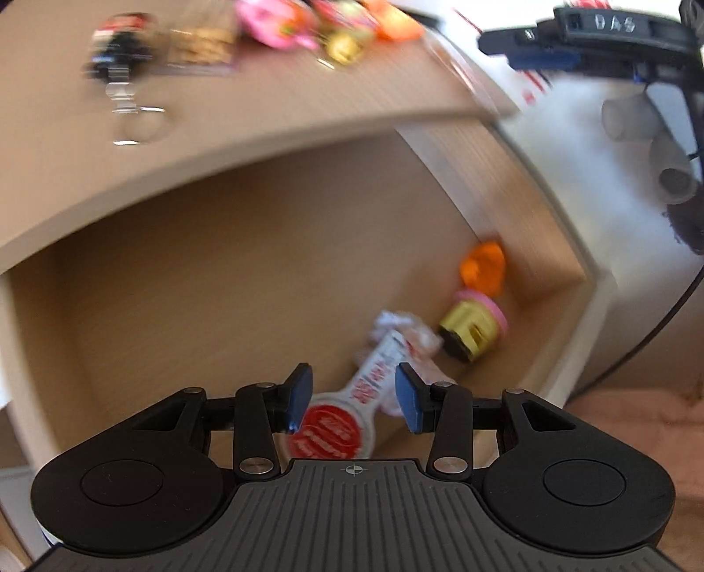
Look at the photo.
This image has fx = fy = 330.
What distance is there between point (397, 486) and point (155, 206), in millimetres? approx. 243 mm
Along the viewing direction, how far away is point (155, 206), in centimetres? approx. 20.8 cm
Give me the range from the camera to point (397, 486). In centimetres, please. approx. 5.5 cm
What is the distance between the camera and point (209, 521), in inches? approx. 1.7 in
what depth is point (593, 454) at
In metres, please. approx. 0.053 m
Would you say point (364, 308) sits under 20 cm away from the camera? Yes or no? no
